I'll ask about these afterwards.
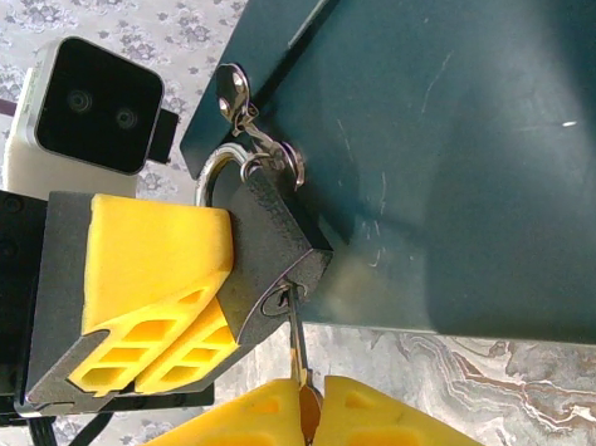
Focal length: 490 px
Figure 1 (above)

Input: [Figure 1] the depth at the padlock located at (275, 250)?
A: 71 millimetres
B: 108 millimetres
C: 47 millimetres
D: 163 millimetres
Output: B: 108 millimetres
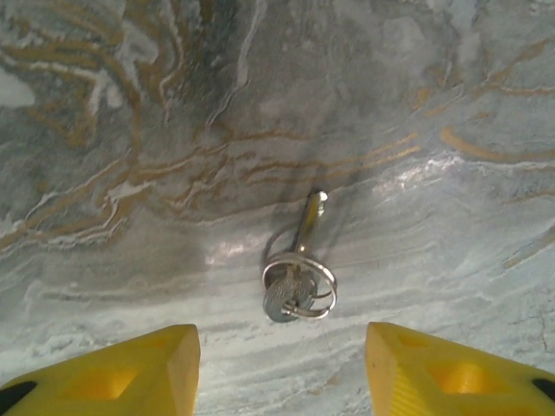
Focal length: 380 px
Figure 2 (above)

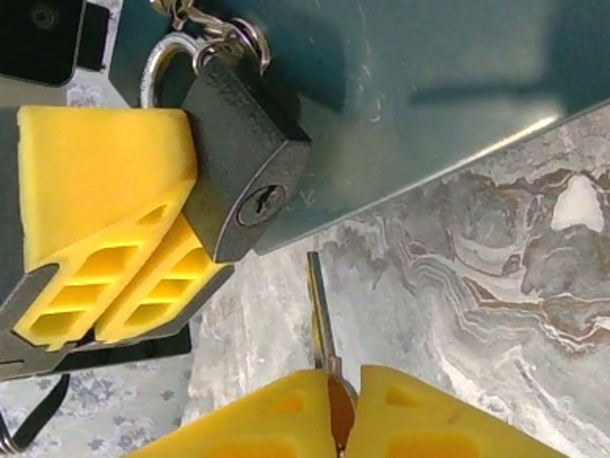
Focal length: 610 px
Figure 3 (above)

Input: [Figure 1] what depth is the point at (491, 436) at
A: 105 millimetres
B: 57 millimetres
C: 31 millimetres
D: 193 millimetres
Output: D: 193 millimetres
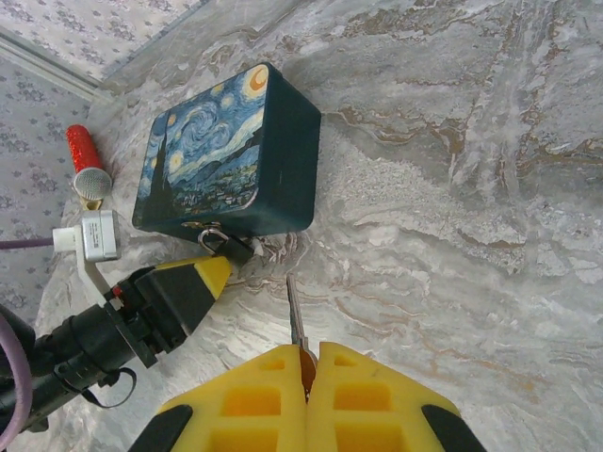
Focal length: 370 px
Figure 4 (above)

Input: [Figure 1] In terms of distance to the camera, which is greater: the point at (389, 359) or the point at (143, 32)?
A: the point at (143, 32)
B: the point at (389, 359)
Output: A: the point at (143, 32)
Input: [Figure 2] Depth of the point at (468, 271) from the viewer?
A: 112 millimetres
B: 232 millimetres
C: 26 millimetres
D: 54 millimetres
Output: A: 112 millimetres
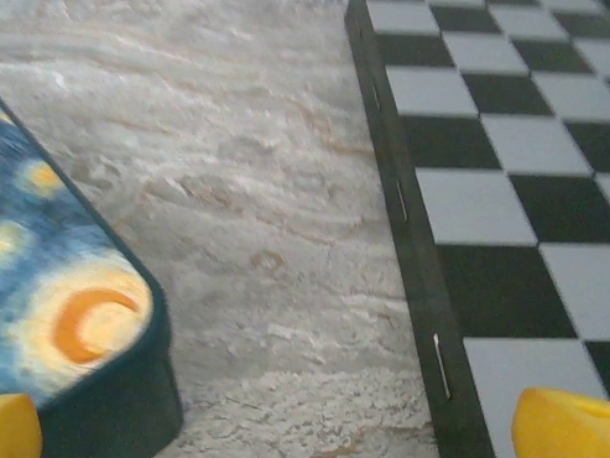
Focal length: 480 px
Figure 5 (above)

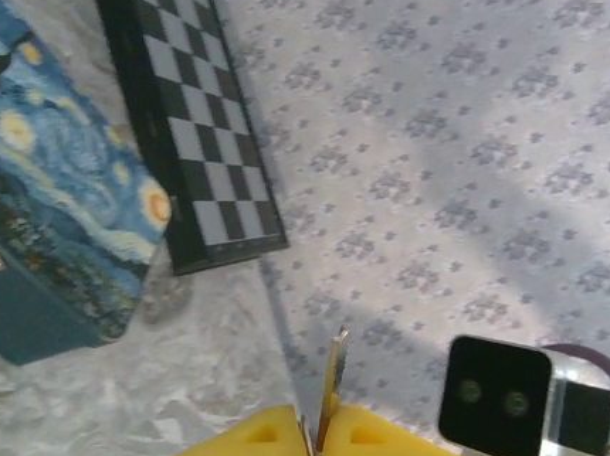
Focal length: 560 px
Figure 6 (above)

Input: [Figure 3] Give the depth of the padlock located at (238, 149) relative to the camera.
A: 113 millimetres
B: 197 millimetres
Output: A: 113 millimetres
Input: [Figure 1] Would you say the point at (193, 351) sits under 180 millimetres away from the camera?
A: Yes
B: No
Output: A: Yes
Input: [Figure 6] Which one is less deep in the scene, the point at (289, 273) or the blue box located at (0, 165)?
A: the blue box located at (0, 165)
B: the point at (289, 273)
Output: A: the blue box located at (0, 165)
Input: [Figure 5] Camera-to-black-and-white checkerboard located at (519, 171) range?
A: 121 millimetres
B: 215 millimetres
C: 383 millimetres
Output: B: 215 millimetres
